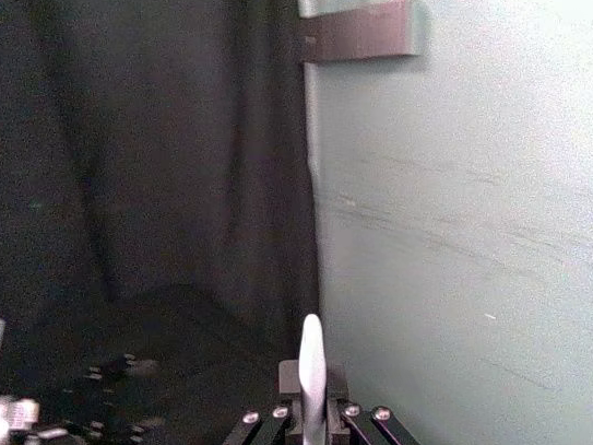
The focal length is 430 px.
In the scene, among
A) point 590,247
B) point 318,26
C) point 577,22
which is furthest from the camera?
point 318,26

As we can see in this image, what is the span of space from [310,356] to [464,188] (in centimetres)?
65.4

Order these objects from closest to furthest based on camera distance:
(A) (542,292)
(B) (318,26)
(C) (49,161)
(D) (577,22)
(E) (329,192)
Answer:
(D) (577,22) < (A) (542,292) < (C) (49,161) < (B) (318,26) < (E) (329,192)

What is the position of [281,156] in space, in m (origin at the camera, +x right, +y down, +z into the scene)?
(-0.034, -0.145, 0.952)

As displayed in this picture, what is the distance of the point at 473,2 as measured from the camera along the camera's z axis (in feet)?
2.097

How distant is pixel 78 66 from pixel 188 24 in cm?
22.0

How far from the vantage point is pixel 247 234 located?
3.293 feet

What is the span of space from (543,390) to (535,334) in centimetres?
9.9

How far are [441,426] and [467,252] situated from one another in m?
0.399

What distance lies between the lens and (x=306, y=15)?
0.859m

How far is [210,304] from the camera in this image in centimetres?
90.1

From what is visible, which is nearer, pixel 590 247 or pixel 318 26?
pixel 590 247

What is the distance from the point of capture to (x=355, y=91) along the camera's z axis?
0.851 metres

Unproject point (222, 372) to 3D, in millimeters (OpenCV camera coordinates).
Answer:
(-120, 241, 691)

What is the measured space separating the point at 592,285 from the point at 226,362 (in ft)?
1.849

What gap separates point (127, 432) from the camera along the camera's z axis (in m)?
0.456

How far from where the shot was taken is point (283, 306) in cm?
107.9

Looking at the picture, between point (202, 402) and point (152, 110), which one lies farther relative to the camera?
point (152, 110)

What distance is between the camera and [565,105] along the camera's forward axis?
1.936 ft

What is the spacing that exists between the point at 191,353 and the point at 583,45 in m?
0.739

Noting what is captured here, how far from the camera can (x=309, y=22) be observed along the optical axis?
0.845m

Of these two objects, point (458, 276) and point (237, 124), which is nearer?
point (458, 276)

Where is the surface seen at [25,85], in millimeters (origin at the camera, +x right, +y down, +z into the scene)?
(-471, -237, 720)
